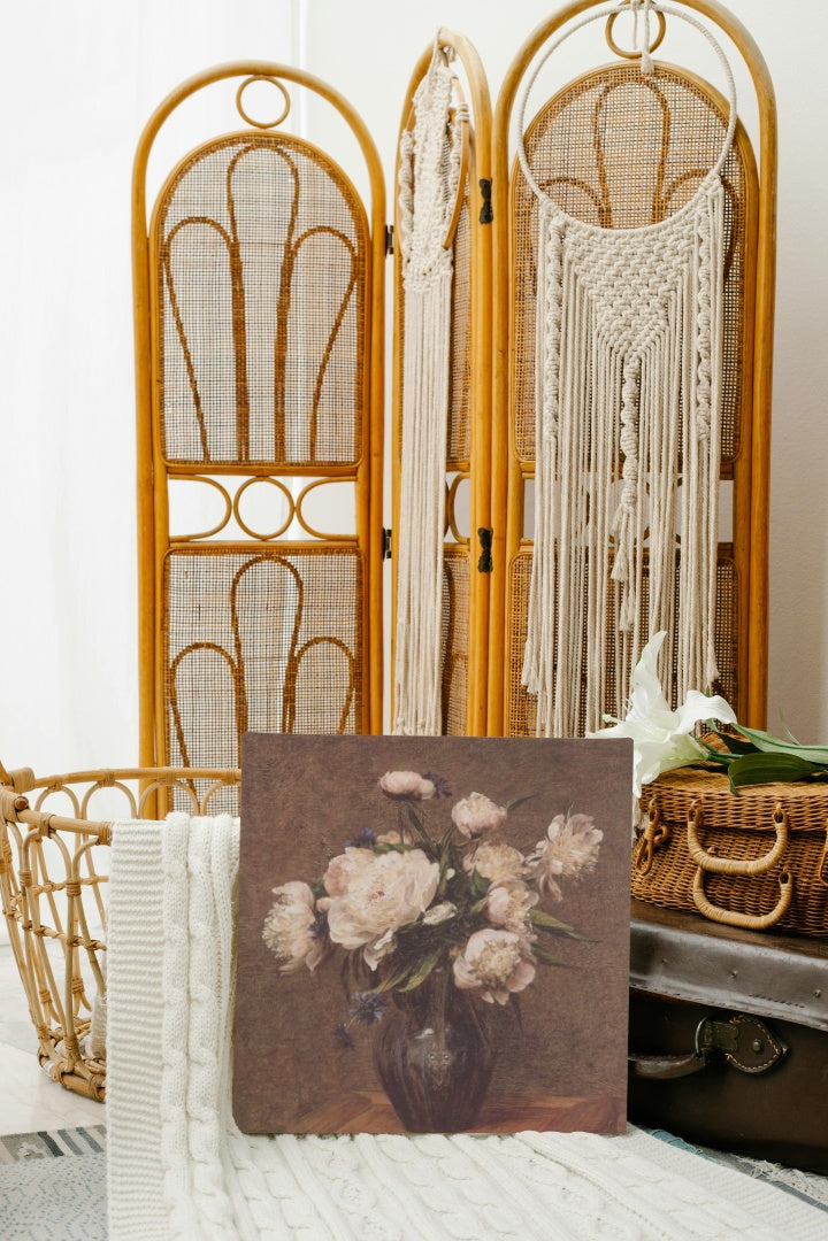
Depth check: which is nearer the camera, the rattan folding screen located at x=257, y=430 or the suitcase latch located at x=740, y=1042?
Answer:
From the camera's viewpoint, the closer of the rattan folding screen located at x=257, y=430 and the suitcase latch located at x=740, y=1042 is the suitcase latch.
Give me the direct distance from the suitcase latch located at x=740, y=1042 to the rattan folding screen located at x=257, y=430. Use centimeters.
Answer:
In the real scene, the suitcase latch located at x=740, y=1042 and the rattan folding screen located at x=257, y=430 are separated by 129.5 centimeters, point to point.
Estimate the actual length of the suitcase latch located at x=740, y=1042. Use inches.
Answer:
The true length of the suitcase latch located at x=740, y=1042, not its pixel size, is 3.6 inches.
